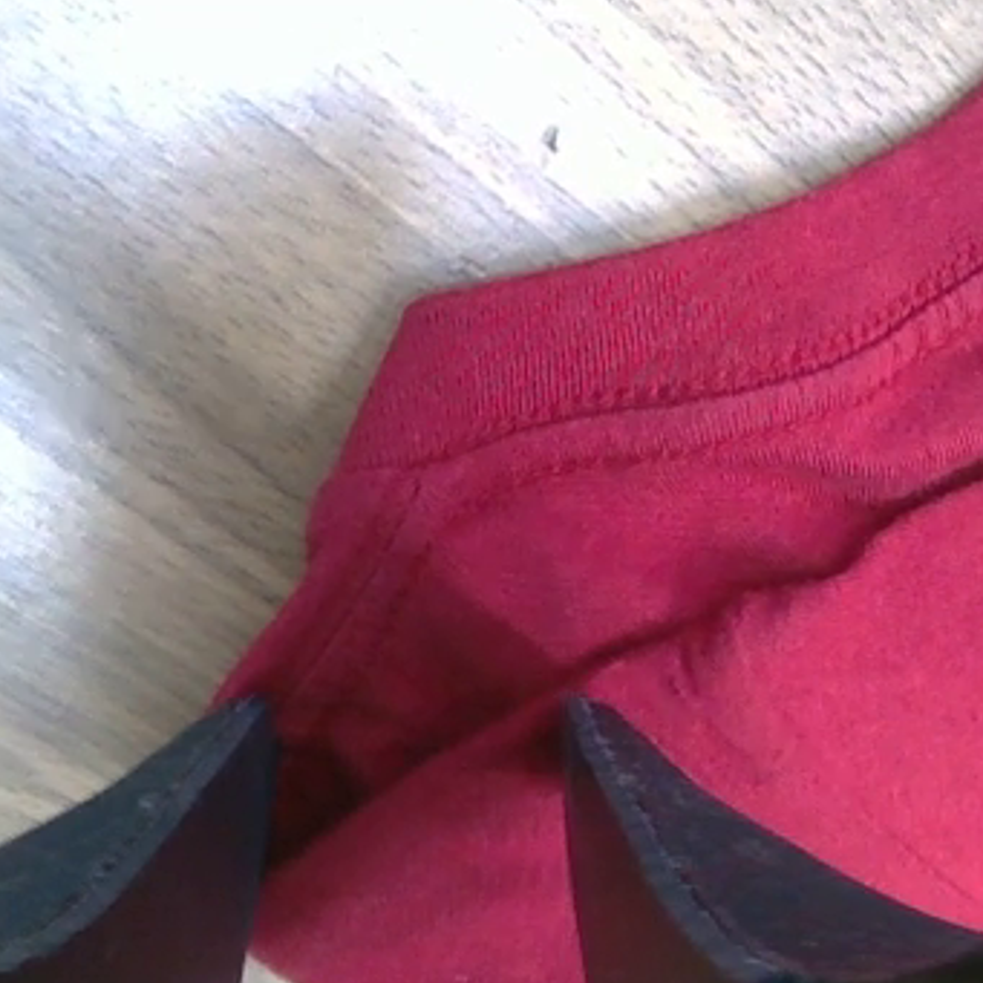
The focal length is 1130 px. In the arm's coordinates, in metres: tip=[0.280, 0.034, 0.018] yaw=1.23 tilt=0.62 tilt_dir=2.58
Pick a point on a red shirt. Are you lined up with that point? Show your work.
Red shirt: at (912, 526)
Going straight down, the gripper lands at: (410, 713)
Gap right in the picture ≈ 0.067 m
Gap up in the picture ≈ 0.025 m
Picture right, in the arm's axes = (cos(yaw), sin(yaw)) = (cos(1.23), sin(1.23)) = (0.334, 0.942)
Picture up, in the arm's axes = (-sin(yaw), cos(yaw)) = (-0.942, 0.334)
Move = gap right × picture right + gap up × picture up = 0.067 × (0.334, 0.942) + 0.025 × (-0.942, 0.334) = (-0.001, 0.071) m
Target = tip + move = (0.280, 0.034) + (-0.001, 0.071) = (0.279, 0.105) m
Distance to move = √((-0.001)² + 0.071²) = 0.071 m
Lined up (within 0.02 m)? 0.071 ≥ 0.02, so no
